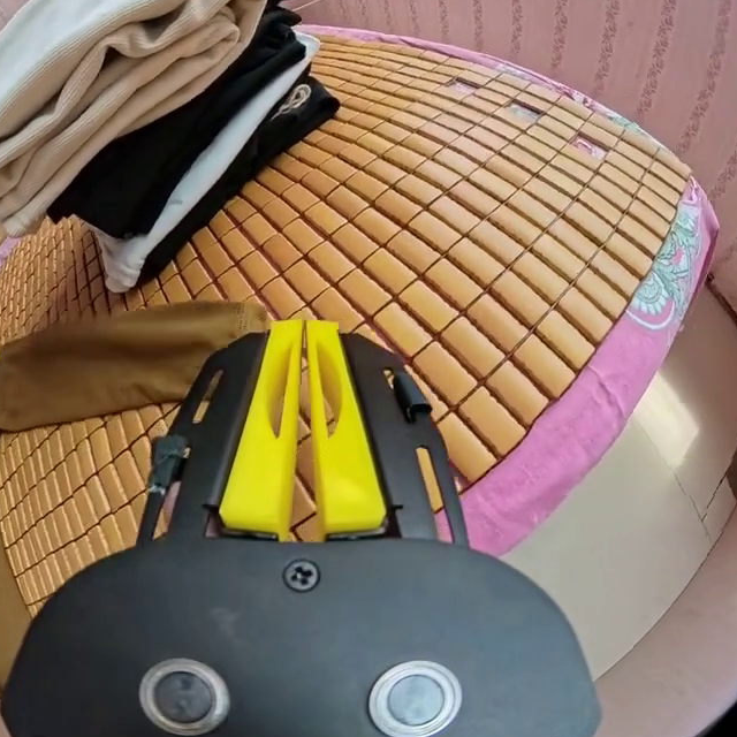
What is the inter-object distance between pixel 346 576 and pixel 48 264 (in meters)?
0.672

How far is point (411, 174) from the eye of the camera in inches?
10.62

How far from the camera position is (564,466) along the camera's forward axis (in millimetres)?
192

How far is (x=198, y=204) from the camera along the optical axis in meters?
0.274

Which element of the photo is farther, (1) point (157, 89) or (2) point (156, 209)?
(2) point (156, 209)

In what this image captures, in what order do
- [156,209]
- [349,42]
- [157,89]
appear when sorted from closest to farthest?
[157,89] → [156,209] → [349,42]

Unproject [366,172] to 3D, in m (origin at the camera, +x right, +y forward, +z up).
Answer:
(0.005, 0.282, 0.191)

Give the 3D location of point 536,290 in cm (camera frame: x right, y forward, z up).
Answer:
(12.5, 22.0, 5.2)

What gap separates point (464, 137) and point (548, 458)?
0.977 feet

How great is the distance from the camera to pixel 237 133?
0.259m

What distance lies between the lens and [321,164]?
0.970 feet

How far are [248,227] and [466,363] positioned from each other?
24.0cm

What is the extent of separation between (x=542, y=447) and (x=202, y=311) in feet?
0.908

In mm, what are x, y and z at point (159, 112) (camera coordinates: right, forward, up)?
(-163, 170, 207)

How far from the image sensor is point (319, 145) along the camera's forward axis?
30.6cm

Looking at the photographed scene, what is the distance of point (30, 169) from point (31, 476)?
1.165ft

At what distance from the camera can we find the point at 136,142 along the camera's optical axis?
17.8 cm

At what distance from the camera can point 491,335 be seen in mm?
218

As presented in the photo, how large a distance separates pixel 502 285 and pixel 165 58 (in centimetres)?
30.3

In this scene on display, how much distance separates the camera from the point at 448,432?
0.204m

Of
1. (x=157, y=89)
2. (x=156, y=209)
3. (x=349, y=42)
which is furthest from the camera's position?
(x=349, y=42)

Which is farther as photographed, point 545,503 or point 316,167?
point 316,167
